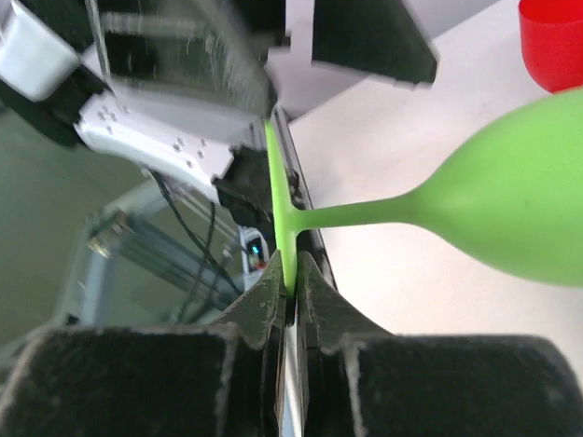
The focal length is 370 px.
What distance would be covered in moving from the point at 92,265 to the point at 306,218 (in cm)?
70.6

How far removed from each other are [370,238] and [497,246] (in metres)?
0.350

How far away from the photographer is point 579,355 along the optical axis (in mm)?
304

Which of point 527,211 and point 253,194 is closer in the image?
point 527,211

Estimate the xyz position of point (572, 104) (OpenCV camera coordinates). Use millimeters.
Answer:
(89, -36, 113)

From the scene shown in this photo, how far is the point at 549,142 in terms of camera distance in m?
0.111

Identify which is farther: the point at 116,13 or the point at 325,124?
the point at 325,124

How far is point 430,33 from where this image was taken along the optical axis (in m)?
0.660

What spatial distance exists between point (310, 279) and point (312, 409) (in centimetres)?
5.1

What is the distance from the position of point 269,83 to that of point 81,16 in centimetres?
22.8

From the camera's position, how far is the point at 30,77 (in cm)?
37.3

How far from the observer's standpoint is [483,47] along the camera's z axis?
554mm

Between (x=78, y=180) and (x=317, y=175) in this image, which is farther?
(x=78, y=180)

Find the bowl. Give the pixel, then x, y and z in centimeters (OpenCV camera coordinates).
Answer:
(562, 51), at (23.4, -14.4, 30.7)

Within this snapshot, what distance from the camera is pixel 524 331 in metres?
0.332

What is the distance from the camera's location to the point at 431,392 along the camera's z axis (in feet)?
0.100

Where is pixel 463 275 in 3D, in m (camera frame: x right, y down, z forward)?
(0.184, 0.061, 0.387)

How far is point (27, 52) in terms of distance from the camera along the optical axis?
337 mm
